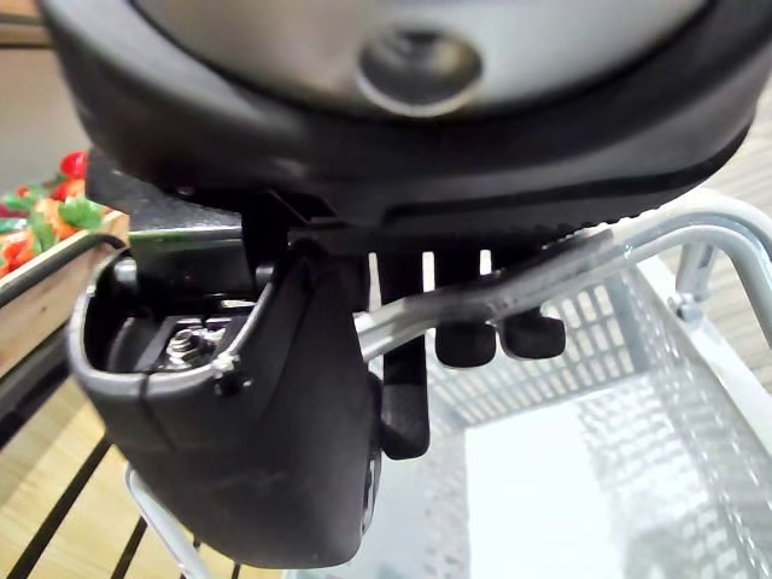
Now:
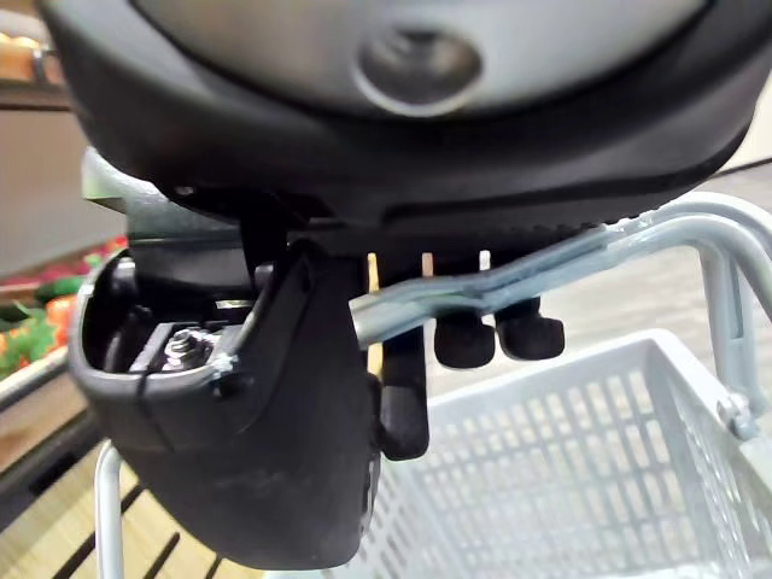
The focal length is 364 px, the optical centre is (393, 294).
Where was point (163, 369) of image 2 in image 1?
on the gripper
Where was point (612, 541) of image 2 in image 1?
[603, 328]
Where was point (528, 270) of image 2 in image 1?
moved
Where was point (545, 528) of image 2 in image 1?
hidden
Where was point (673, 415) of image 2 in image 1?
hidden
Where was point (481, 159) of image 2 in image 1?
on the gripper
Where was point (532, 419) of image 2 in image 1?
hidden
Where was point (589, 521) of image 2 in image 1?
[582, 318]
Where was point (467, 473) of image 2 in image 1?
hidden
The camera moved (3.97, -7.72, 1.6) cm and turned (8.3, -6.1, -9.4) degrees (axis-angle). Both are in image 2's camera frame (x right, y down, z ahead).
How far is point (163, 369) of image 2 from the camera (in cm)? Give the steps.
In image 1: it moves with the camera, so can't triangulate
Depth: about 4.8 cm
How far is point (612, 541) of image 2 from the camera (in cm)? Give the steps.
In image 1: (603, 328)
Lens distortion: small
Without the rotation = (603, 328) rotated by (-8.3, 6.1, 9.4) degrees = (652, 428)
Disparity in y = 428 - 541 = -113 px
Pixels from centre = 428 - 294 = 134 px
Depth = (focal length * move down - pixels from centre * move ahead) / disparity = (364 * (-7.72) - 134 * 1.6) / (-113) = (-2810.08 - 214.4) / (-113) = -3024.48 / (-113) = 26.8 cm
